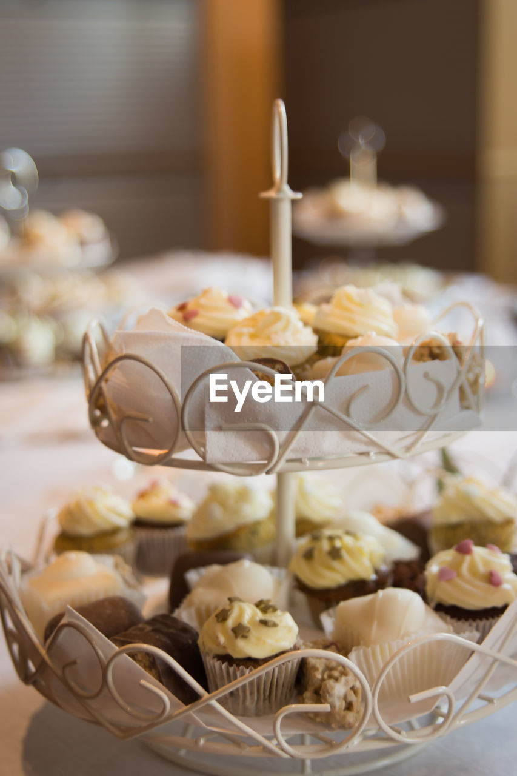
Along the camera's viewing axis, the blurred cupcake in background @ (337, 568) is 56.9 cm out.
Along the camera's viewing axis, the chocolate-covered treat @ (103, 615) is 53.5 cm out.
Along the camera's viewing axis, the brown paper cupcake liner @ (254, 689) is 50.0 cm out.
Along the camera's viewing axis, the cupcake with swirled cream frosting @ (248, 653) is 49.5 cm out.
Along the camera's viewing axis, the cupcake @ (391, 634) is 51.6 cm out.
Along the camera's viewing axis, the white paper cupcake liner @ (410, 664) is 50.7 cm out.
